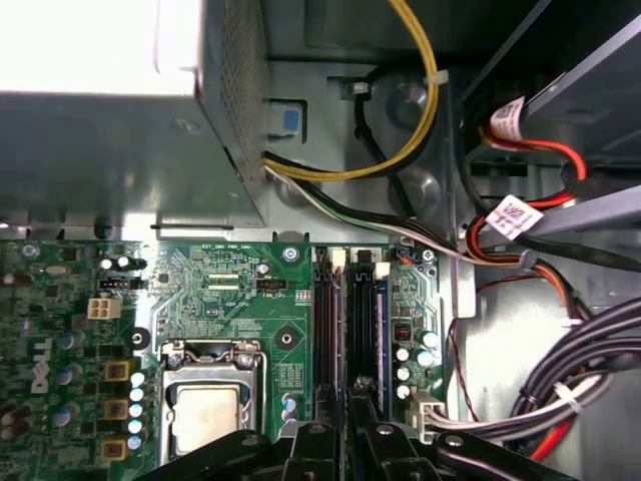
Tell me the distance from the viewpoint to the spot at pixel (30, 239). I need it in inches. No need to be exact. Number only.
8
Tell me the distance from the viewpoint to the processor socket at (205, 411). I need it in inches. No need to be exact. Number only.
8
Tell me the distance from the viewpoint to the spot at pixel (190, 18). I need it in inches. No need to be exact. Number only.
3
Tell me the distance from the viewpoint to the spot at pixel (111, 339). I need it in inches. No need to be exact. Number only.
8
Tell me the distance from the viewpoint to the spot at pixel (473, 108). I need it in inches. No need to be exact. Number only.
7
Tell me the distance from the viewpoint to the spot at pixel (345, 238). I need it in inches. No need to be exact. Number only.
9
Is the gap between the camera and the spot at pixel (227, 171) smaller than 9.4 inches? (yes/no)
Yes.
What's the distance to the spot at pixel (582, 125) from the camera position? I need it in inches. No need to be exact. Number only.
7
